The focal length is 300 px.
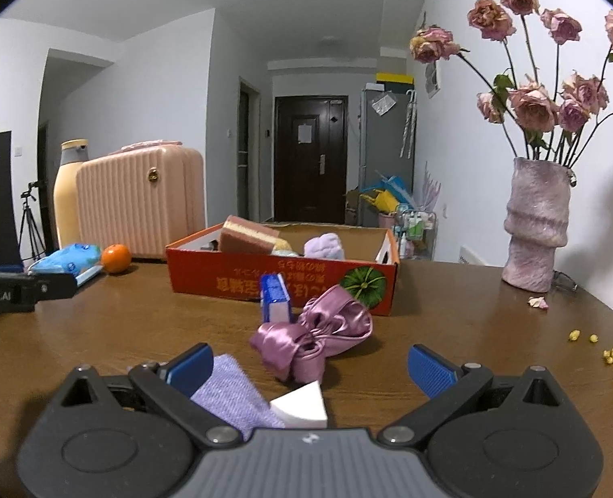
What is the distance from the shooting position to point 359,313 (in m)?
0.293

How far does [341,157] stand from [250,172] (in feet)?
4.983

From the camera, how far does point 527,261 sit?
0.441m

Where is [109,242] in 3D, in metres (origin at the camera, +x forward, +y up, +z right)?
(0.569, 0.024, -0.439)

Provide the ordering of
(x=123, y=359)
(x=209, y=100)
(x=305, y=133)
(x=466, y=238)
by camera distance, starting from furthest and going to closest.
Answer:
(x=305, y=133) > (x=209, y=100) > (x=466, y=238) > (x=123, y=359)

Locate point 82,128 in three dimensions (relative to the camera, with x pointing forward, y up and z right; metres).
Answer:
(2.763, 1.587, -2.785)

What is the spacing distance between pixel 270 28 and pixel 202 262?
3.736m

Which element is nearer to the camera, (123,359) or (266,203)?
(123,359)

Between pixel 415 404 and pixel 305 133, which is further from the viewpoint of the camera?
pixel 305 133

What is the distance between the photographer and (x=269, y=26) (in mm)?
2871

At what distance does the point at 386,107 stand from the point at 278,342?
304.2cm

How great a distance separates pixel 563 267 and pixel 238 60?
3.738m

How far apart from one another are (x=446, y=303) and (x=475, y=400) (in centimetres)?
37.7

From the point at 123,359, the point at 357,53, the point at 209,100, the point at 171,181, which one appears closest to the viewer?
the point at 123,359

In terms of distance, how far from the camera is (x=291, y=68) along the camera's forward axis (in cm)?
412.1

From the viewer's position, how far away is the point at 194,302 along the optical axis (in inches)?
15.80

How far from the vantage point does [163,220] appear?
0.538 m

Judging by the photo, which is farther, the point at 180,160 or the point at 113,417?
the point at 180,160

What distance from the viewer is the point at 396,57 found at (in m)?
3.081

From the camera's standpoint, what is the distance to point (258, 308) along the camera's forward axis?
0.387m

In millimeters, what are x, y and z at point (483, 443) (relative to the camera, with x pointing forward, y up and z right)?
(43, -39, 36)

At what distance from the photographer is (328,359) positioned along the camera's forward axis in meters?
0.282

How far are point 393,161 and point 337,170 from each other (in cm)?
193.3
